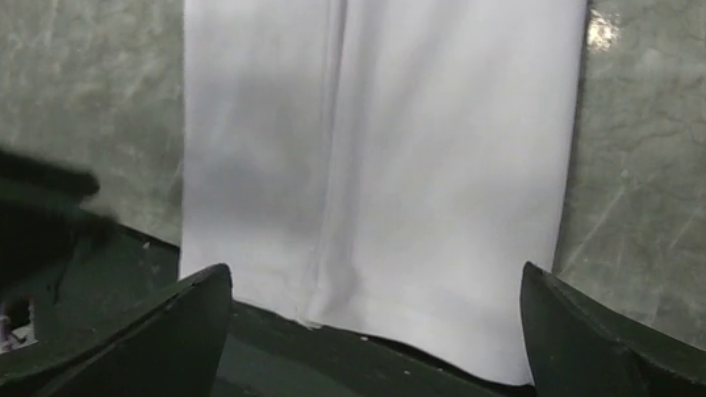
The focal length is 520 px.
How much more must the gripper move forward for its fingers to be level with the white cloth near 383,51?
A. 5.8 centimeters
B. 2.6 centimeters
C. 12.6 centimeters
C
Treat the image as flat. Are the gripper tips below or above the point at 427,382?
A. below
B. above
B
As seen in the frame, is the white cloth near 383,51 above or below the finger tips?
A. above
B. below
A
